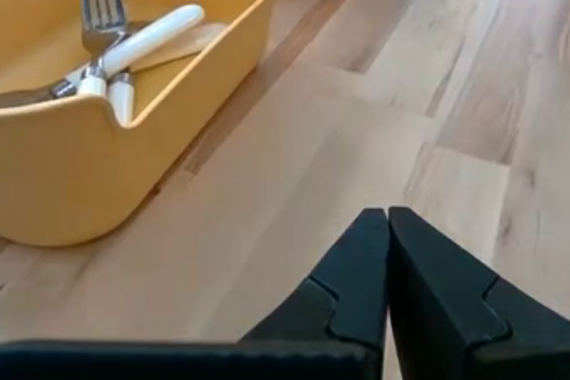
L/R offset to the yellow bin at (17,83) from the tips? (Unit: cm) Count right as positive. -18.3
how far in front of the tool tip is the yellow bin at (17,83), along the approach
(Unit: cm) 18.6
